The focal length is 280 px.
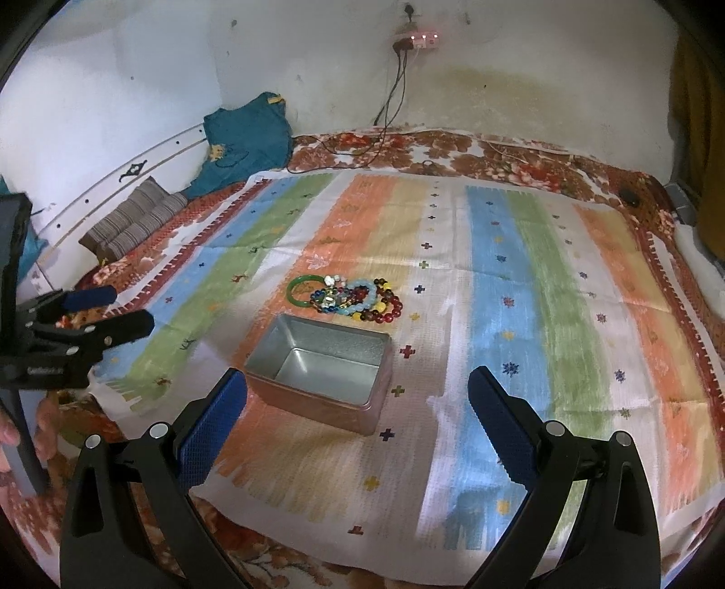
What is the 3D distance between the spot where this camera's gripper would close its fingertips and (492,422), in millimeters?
64

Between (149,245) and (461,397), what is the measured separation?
0.866 meters

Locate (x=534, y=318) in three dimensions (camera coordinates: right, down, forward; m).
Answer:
(0.260, 0.033, 0.360)

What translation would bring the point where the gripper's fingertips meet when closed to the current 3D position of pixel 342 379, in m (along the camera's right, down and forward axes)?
(-0.024, 0.063, 0.196)

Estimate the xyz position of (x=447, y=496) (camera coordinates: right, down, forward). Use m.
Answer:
(0.081, 0.189, 0.205)

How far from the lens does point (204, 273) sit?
20.15 inches

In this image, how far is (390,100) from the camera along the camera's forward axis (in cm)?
88.4

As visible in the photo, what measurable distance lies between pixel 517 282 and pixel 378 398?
312 mm

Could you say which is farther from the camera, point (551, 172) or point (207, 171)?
point (207, 171)

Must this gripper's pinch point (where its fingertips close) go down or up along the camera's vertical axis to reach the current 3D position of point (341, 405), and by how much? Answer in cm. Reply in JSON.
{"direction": "down", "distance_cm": 6.2}

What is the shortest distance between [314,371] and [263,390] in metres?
0.074

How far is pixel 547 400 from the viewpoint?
10.60 inches

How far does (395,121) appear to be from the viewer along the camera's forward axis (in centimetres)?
94.1

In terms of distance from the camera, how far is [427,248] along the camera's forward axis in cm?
49.4

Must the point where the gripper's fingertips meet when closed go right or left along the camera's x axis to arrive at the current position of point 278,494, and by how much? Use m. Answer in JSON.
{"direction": "left", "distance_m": 0.082}

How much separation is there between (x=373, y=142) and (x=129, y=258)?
93.3 centimetres

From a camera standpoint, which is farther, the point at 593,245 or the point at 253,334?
the point at 593,245

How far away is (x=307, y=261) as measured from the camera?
0.507 meters

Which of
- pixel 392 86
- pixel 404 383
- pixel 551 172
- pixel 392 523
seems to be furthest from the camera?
pixel 392 86

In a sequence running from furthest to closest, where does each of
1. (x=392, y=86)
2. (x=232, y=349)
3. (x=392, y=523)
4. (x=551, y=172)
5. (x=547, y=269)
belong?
(x=392, y=86) > (x=551, y=172) > (x=547, y=269) > (x=232, y=349) > (x=392, y=523)

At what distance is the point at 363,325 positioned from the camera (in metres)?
0.392

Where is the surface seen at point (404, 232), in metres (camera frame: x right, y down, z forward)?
(0.084, -0.128, 0.541)

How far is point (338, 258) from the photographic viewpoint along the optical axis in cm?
50.3

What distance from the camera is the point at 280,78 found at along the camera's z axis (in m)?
0.913

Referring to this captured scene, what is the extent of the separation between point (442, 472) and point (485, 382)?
0.629 feet

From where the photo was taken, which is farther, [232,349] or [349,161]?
[349,161]

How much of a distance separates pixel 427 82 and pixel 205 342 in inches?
41.98
